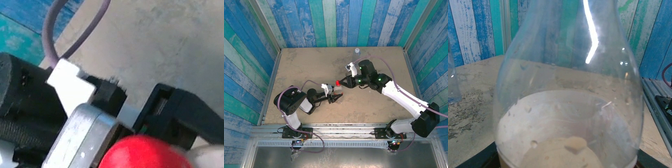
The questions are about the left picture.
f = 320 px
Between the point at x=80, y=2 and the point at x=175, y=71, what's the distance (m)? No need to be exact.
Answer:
About 0.37 m.
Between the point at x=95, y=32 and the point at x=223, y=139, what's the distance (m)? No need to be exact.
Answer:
About 0.42 m.
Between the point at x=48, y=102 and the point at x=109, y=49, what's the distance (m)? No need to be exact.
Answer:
About 0.30 m.
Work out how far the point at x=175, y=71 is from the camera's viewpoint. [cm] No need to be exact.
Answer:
About 42 cm.
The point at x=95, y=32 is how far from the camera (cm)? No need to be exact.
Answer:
About 58 cm.
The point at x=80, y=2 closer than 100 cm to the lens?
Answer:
Yes.
